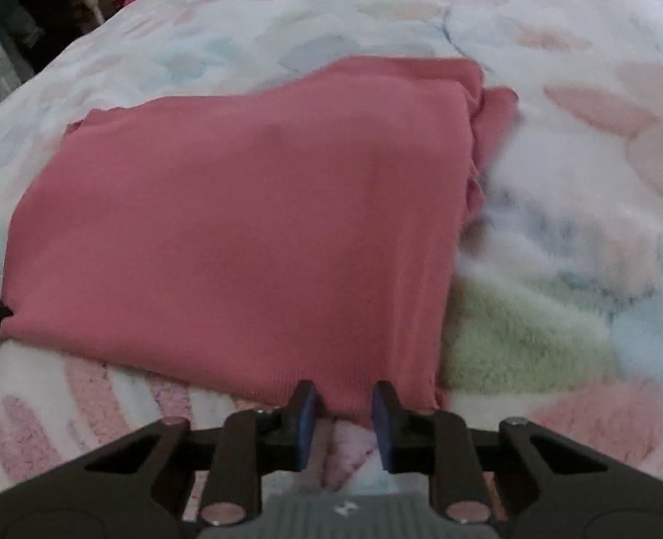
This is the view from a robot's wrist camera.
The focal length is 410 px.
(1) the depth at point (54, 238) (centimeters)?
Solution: 25.0 centimeters from the camera.
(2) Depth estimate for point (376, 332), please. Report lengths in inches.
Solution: About 5.5 inches.
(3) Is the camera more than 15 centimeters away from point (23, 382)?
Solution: Yes.
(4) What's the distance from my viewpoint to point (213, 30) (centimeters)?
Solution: The depth is 52.9 centimeters.
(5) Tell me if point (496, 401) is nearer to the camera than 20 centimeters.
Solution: Yes.
